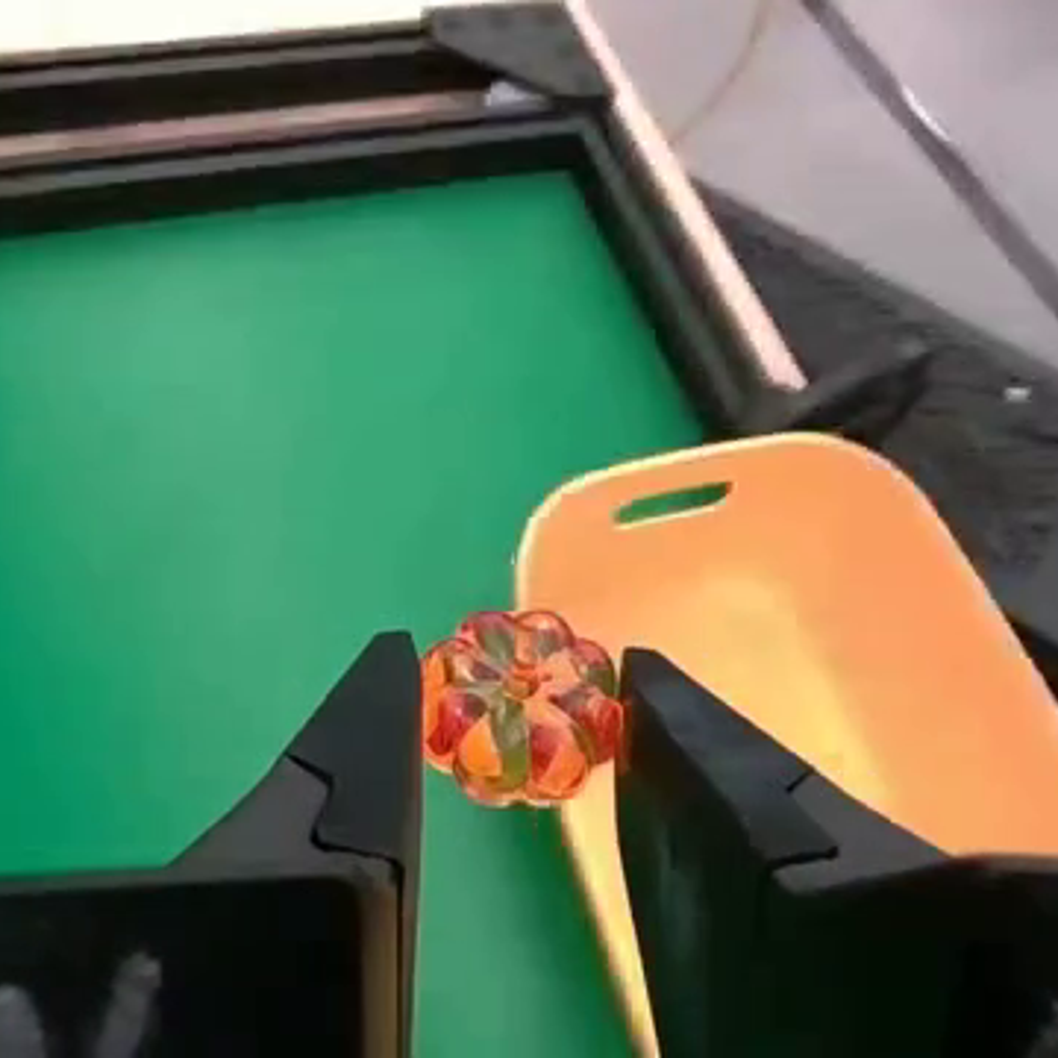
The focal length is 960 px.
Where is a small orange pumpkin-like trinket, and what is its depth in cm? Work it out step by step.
Pixel: (521, 709)
Endpoints: (523, 615), (523, 800)
Size in pixels = 800 - 615 = 185 px
Actual size: about 2.0 cm
Depth = focal length * actual size / size in pixels = 960 * 2.0 / 185 = 10.4 cm
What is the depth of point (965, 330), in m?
0.74
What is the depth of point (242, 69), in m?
0.34
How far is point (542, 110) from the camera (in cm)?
35.9
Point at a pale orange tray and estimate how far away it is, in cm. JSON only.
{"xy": [803, 589], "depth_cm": 25.8}
